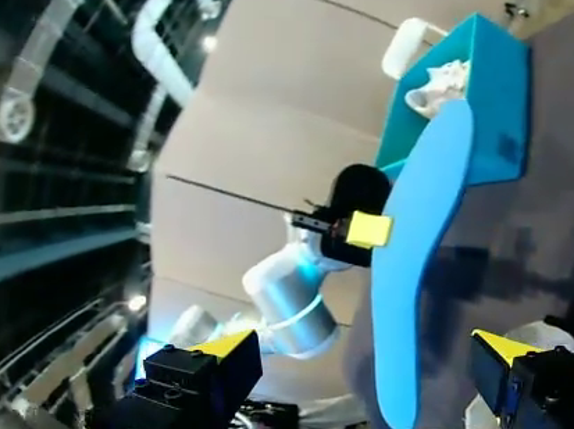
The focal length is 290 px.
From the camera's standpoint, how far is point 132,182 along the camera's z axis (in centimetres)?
548.6

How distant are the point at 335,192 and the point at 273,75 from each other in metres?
1.692

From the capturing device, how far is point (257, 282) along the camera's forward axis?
1.453ft

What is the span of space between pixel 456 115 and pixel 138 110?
6.111 metres

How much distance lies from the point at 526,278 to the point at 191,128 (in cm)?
182.1

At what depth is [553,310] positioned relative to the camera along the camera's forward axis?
23.4 centimetres

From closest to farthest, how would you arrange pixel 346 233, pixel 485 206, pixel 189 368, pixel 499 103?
pixel 189 368 < pixel 346 233 < pixel 499 103 < pixel 485 206

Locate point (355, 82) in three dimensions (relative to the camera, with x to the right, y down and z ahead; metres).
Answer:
(0.404, -0.875, 1.753)

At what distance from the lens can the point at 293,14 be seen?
63.94 inches

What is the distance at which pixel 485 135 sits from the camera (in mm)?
352

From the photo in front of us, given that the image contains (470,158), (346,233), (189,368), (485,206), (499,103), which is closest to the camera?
(189,368)

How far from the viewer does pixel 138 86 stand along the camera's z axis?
187.34 inches

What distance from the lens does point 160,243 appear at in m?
1.870

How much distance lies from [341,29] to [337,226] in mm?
1853

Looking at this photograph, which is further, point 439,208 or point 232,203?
point 232,203

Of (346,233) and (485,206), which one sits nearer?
(346,233)

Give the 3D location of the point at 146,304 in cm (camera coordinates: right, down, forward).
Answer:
(-310.9, 180.6, 555.6)

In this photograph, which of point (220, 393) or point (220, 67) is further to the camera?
point (220, 67)

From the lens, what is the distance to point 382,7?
5.107 feet

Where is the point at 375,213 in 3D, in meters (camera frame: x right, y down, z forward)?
(0.098, -0.002, 0.313)

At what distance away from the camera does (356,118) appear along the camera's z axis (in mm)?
1834

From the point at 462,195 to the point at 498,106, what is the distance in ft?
1.160

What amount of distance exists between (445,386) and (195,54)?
6.347 meters
